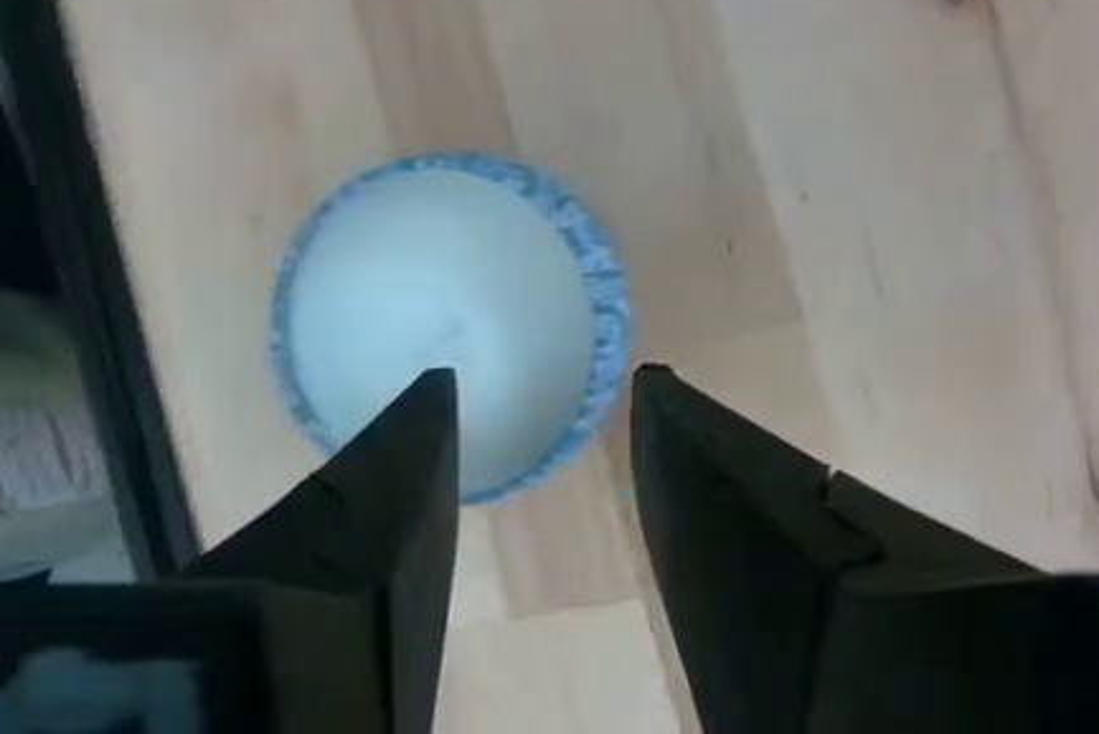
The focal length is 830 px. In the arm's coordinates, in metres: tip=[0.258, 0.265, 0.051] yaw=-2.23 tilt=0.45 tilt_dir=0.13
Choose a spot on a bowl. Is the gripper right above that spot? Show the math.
Bowl: at (450, 267)
Going straight down, the gripper lands at: (601, 382)
Gap right in the image ≈ -0.025 m
Gap up in the image ≈ 0.018 m
Image right, in the arm's axes = (cos(yaw), sin(yaw)) = (cos(-2.23), sin(-2.23)) = (-0.612, -0.790)
Image up, in the arm's axes = (-sin(yaw), cos(yaw)) = (0.790, -0.612)
Move = gap right * image right + gap up * image up = -0.025 * (-0.612, -0.790) + 0.018 * (0.790, -0.612) = (0.030, 0.009) m
New position = tip + move = (0.258, 0.265) + (0.030, 0.009) = (0.288, 0.274) m
Length of the move = sqrt(0.030^2 + 0.009^2) = 0.031 m
Lined up (within 0.02 m)? 0.031 >= 0.02, so no
